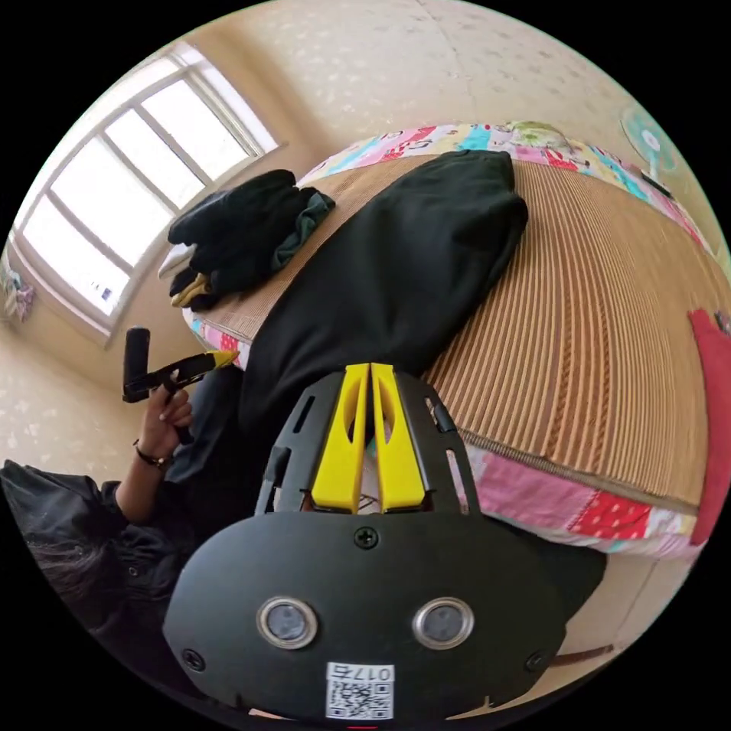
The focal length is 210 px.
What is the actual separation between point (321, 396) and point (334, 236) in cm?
35.5

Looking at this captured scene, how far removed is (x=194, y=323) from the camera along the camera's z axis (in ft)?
1.888

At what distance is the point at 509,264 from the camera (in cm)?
21.5

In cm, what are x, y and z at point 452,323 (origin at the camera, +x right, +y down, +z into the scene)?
(8.5, -4.1, 19.7)

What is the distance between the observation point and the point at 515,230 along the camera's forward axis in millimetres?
213

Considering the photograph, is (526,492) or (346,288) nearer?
(526,492)

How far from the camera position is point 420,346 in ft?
0.656

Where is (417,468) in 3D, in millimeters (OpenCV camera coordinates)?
(17, 35, 66)

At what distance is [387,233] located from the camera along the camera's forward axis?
0.298 meters

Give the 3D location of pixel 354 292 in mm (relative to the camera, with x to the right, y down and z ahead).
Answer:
(-14, -93, 266)

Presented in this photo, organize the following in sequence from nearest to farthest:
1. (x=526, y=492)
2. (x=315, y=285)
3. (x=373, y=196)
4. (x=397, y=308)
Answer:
(x=526, y=492), (x=397, y=308), (x=315, y=285), (x=373, y=196)

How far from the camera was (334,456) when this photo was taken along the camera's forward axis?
0.230 feet

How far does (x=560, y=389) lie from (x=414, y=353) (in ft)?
0.463

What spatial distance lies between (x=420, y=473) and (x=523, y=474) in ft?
0.447

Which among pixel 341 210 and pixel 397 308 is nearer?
pixel 397 308

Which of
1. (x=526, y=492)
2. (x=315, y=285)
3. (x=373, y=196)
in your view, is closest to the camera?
(x=526, y=492)

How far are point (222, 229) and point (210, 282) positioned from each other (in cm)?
14.0

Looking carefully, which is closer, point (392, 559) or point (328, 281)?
point (392, 559)

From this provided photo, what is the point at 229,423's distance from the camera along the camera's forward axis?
13.33 inches

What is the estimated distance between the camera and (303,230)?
1.411 ft

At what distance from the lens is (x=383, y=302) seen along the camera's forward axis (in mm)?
241

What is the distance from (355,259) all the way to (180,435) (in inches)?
15.54

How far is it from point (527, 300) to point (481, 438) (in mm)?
156
